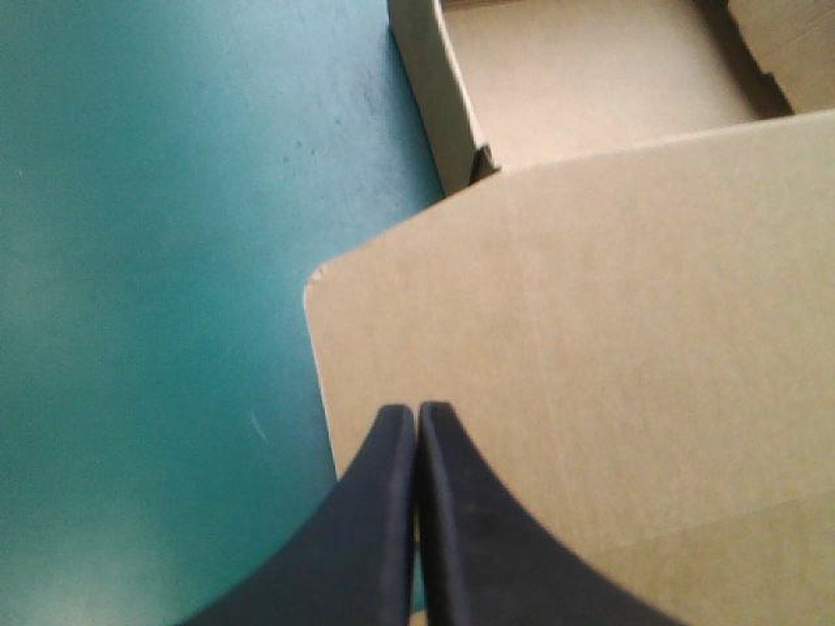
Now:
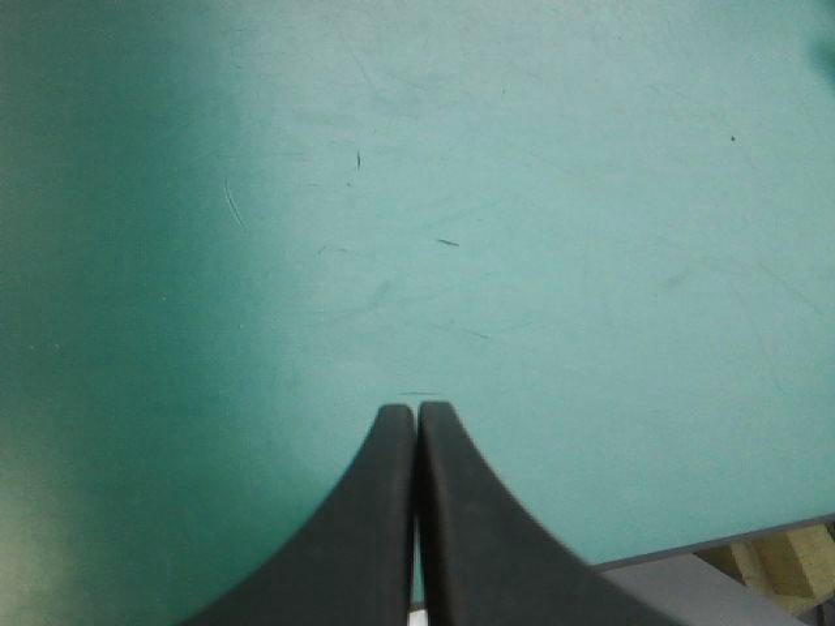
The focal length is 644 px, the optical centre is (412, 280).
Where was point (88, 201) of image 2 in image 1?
[144, 449]
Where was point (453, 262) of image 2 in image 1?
hidden
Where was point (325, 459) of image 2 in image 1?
hidden
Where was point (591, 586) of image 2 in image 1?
on the gripper
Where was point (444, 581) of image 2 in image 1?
on the gripper
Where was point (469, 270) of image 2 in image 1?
hidden
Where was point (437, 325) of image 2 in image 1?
hidden
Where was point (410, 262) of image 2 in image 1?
hidden
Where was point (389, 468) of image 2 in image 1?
on the gripper
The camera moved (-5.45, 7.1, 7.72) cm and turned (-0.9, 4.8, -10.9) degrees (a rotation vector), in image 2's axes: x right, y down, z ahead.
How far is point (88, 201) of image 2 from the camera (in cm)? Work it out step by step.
Same point in image 1: (144, 449)
Lens distortion: small
Corrected for the turn = (144, 449) rotated by (0.9, -4.8, 10.9) degrees = (52, 384)
Parallax in y = 384 - 201 = 183 px
Pixels from centre = 384 - 280 = 104 px
Depth = (focal length × move down - pixels from centre × move ahead) / parallax = (644 × 7.1 - 104 × 7.72) / 183 = (4572.4 - 802.88) / 183 = 3769.52 / 183 = 20.6 cm
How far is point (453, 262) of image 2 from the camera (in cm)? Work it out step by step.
Same point in image 1: hidden, so can't triangulate
Estimated depth ≈ 23.8 cm
